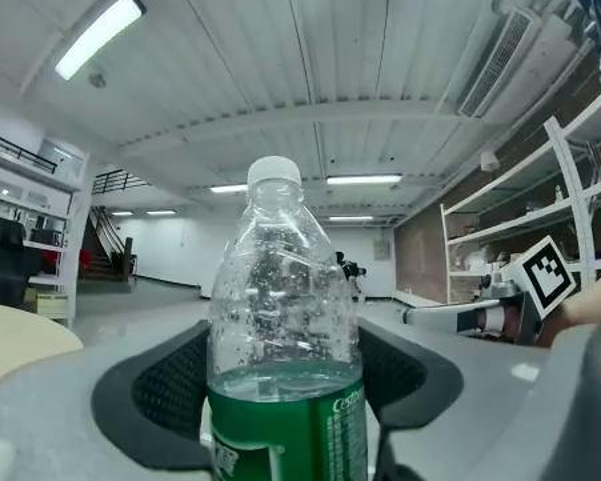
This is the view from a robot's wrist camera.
**So how far away from us is pixel (120, 157) in this picture? Tell me briefly.**
Close to 2.51 m.

**How much deeper does pixel (432, 149) sit in the image than pixel (167, 121)? Answer in a sentence.**
It's 0.65 m farther away.

**What's the depth of pixel (129, 225) in this frame? Answer in a sentence.**
It's roughly 5.25 m from the lens.

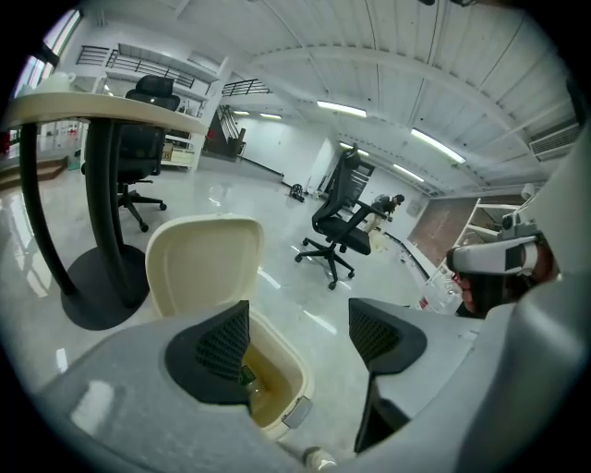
**So how far away from us is pixel (298, 186) in this picture? Tell me briefly.**
Close to 3.97 m.

**How much deeper does pixel (236, 185) sit in the image than pixel (194, 188)? Answer in a sentence.**
It's 1.07 m farther away.

**What's the depth of pixel (244, 143) in this frame? Answer in a sentence.**
It's roughly 5.33 m from the lens.

